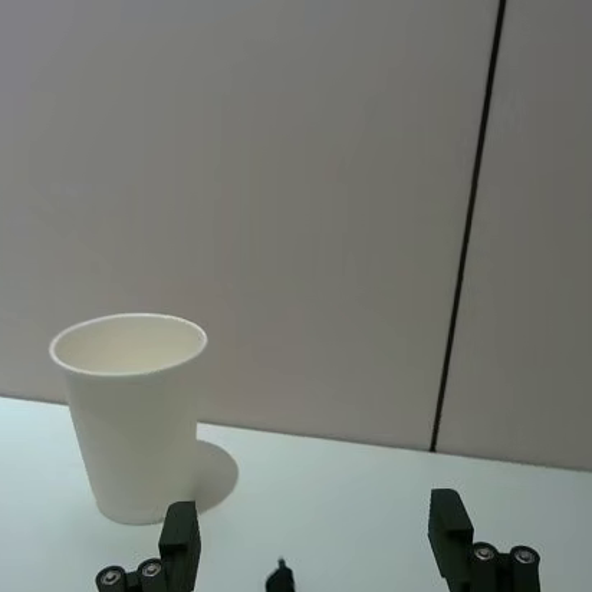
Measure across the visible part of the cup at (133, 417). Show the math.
Physical size ≈ 7.4 cm
Opposite edges: (76, 435), (196, 399)
Size in pixels = √((196 - 76)² + (435 - 399)²) = 125 px
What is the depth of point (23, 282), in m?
0.444
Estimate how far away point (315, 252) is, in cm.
38.7
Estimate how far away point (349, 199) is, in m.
0.367
